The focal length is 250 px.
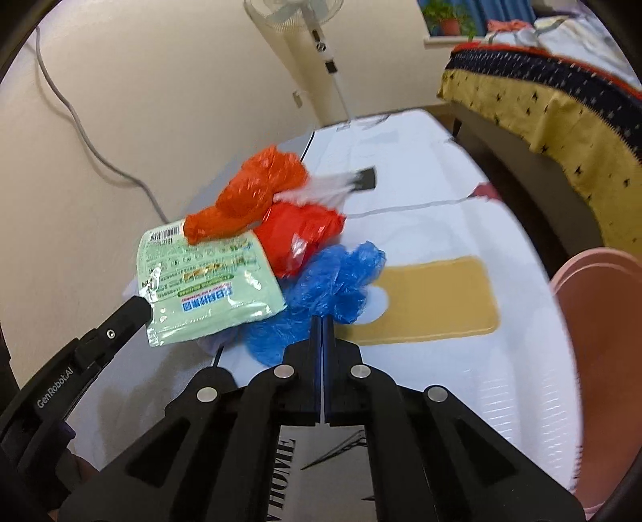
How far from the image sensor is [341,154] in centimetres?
33.7

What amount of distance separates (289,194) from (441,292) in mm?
146

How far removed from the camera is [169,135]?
37.6cm

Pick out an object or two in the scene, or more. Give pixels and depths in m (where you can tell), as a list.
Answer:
- orange plastic bag [249, 197]: 0.198 m
- pale green printed wrapper [209, 281]: 0.155 m
- blue bag [333, 281]
- pink bin [602, 321]
- white printed mat [421, 193]: 0.212 m
- red bag [301, 237]: 0.169 m

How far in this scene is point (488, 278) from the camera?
0.430 feet

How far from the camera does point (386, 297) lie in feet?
0.503

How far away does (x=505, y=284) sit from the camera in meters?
0.122

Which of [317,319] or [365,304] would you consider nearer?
[317,319]

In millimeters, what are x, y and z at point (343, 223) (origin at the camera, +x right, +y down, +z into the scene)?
(17, -31, 188)

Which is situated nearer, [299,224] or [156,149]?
[299,224]

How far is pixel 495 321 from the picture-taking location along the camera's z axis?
0.112m

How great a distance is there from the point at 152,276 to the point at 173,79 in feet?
1.677

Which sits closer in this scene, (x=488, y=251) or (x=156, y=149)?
(x=488, y=251)

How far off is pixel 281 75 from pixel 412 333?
46.92 inches

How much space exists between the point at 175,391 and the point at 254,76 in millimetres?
938

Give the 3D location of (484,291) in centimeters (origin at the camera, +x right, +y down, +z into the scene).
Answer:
(10.0, 1.7, 12.7)

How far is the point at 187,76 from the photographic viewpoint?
395mm

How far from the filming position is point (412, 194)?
0.215m
